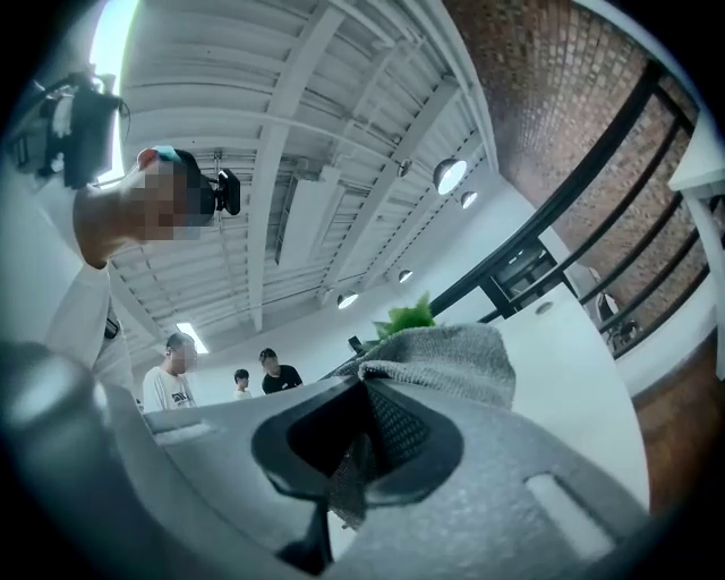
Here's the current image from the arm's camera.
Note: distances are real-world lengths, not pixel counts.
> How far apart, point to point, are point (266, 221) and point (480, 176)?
roughly 5.71 m
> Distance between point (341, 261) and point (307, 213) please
roughly 1.82 m
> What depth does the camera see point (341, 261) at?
roughly 3.75 m
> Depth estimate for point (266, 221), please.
roughly 1.72 m
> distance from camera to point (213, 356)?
roughly 2.82 m
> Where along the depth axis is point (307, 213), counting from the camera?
roughly 1.96 m
